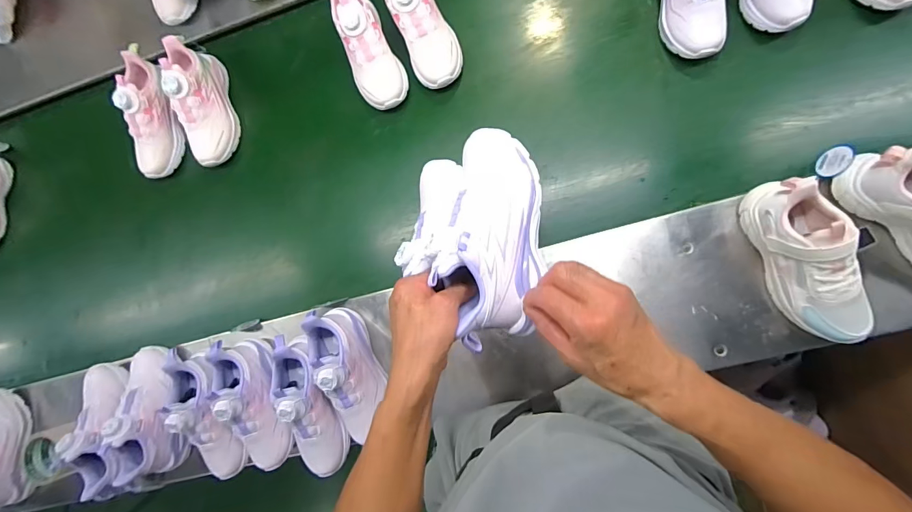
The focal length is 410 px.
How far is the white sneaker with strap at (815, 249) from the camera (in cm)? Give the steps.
Edges: (779, 180), (849, 343)
Real span parallel to the image plane ≈ 23.3 cm
Span in the image = √((849 - 779)² + (343 - 180)²) = 177 px
Depth = focal length · real span / span in the image = 410 · 23.3 / 177 = 54.0 cm
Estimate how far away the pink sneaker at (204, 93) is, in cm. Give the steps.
Edges: (170, 35), (229, 159)
Real span parallel to the image plane ≈ 24.9 cm
Span in the image = √((229 - 170)² + (159 - 35)²) = 137 px
Depth = focal length · real span / span in the image = 410 · 24.9 / 137 = 74.5 cm
